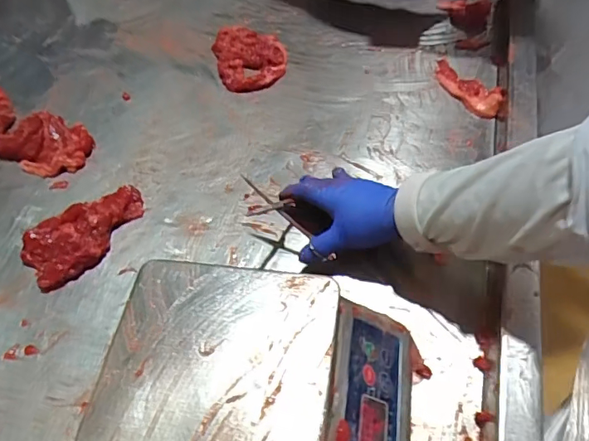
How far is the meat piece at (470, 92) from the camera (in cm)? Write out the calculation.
Edges: (434, 73), (502, 107)
Real size ≈ 11.0 cm
Size in pixels = √((502 - 434)² + (107 - 73)²) = 76 px
Focal length ≈ 500 px
Depth = focal length × real size / size in pixels = 500 × 11.0 / 76 = 72.4 cm
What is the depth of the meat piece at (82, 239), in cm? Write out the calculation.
Edges: (23, 264), (142, 198)
Real size ≈ 16.8 cm
Size in pixels = √((142 - 23)² + (264 - 198)²) = 136 px
Depth = focal length × real size / size in pixels = 500 × 16.8 / 136 = 61.8 cm
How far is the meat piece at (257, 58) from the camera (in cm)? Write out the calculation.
Edges: (212, 51), (287, 52)
Real size ≈ 11.9 cm
Size in pixels = √((287 - 212)² + (52 - 51)²) = 75 px
Depth = focal length × real size / size in pixels = 500 × 11.9 / 75 = 79.3 cm
